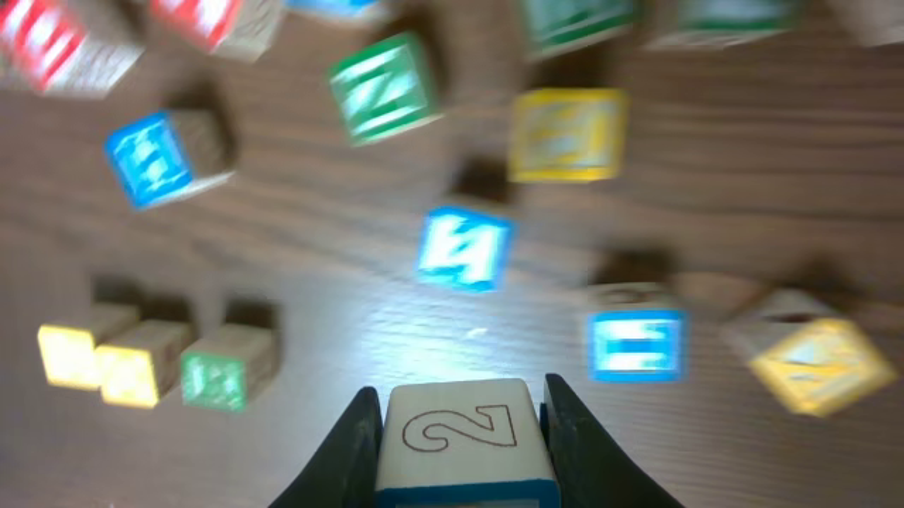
What vertical direction in the picture is the yellow cube at (569, 120) from the yellow block at (824, 367), up or down?
=> up
Given the yellow block at (824, 367), is the green-lettered cube at (382, 82) down or up from it in the picture?
=> up
Is the yellow block at (824, 367) to the right of the green-lettered cube at (382, 82) or to the left of it, in the image?
=> right
Fingers open to 6 cm. Is the green-lettered cube at (382, 82) narrow enough for them?
=> yes
Toward the yellow cube at (569, 120): must the yellow block at (824, 367) shift left or right in the frame?
=> left
